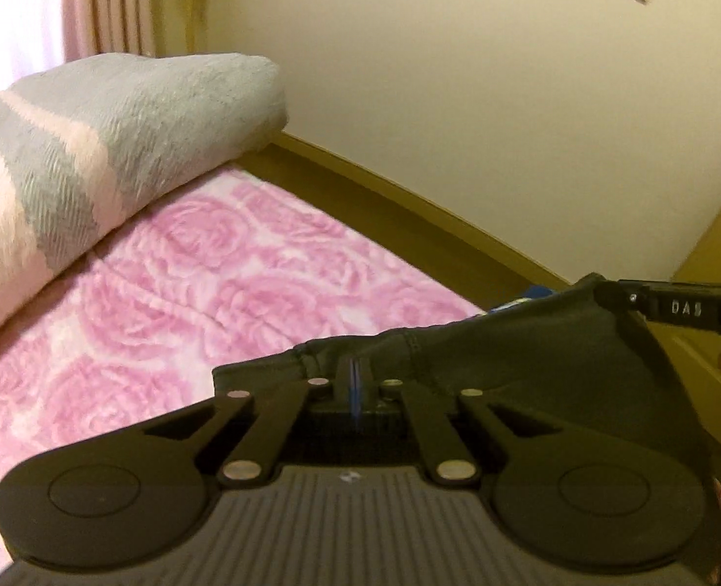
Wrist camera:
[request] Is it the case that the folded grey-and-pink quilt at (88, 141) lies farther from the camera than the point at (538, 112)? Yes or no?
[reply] no
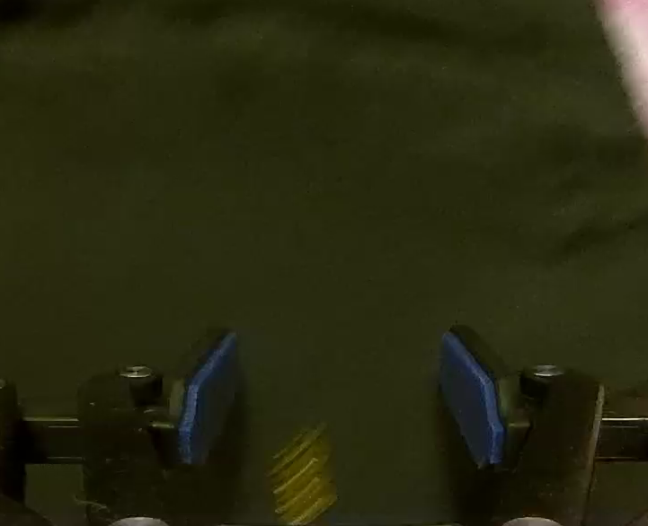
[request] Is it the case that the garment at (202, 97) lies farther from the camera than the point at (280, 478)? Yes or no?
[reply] yes
